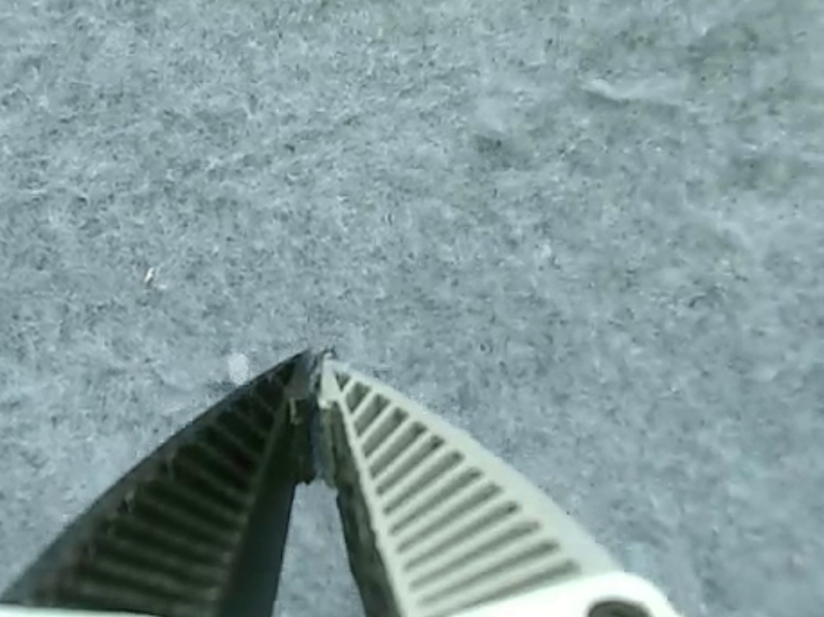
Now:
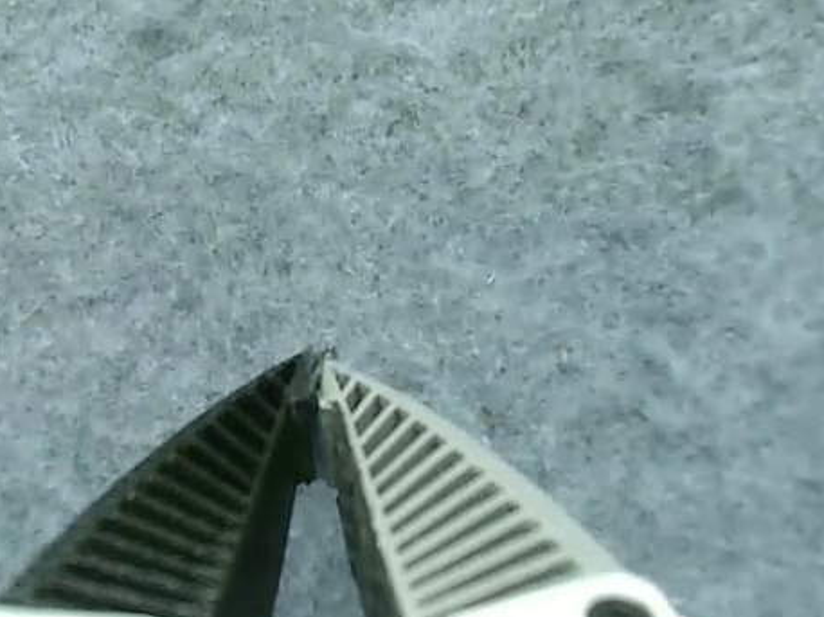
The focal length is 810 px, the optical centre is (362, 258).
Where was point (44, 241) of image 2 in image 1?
[348, 302]
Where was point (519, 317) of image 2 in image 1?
[765, 506]
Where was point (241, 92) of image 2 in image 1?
[565, 226]
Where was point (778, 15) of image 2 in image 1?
out of view
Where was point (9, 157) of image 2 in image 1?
[336, 217]
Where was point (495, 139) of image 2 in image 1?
[789, 342]
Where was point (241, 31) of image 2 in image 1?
[580, 170]
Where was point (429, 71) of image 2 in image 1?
[744, 261]
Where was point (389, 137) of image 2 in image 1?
[691, 309]
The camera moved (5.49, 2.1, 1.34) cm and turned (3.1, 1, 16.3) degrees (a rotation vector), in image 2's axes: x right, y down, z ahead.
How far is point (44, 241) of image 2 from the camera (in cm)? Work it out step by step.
In image 1: (348, 302)
Lens distortion: small
With the camera's turn undone = (348, 302) rotated by (-3.1, -1, -16.3) degrees = (353, 350)
Parallax in x = 353 − 44 = 309 px
Pixels from centre = 353 − 362 = -9 px
Depth = (focal length × move right − pixels from centre × move ahead) ÷ parallax = (810 × 5.49 − (-9) × 1.34) ÷ 309 = (4446.9 − (-12.06)) ÷ 309 = 4458.96 ÷ 309 = 14.4 cm
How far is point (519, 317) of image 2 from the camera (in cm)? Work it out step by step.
In image 1: (765, 506)
Lens distortion: small
With the camera's turn undone = (765, 506) rotated by (-3.1, -1, -16.3) degrees = (813, 429)
Parallax in x = 813 − 519 = 294 px
Pixels from centre = 813 − 362 = 451 px
Depth = (focal length × move right − pixels from centre × move ahead) ÷ parallax = (810 × 5.49 − 451 × 1.34) ÷ 294 = (4446.9 − 604.34) ÷ 294 = 3842.56 ÷ 294 = 13.1 cm
